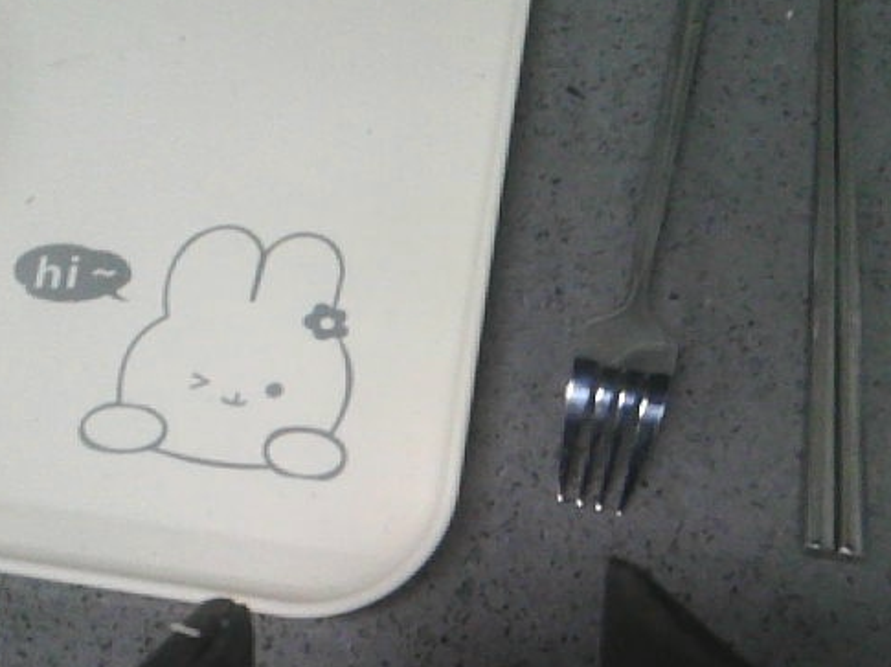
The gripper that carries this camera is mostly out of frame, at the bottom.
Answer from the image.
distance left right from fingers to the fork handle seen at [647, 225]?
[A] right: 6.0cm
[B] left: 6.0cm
A
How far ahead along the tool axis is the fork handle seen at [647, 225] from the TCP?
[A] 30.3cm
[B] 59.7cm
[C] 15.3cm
C
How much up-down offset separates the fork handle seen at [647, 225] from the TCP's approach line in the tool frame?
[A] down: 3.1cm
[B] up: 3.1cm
B
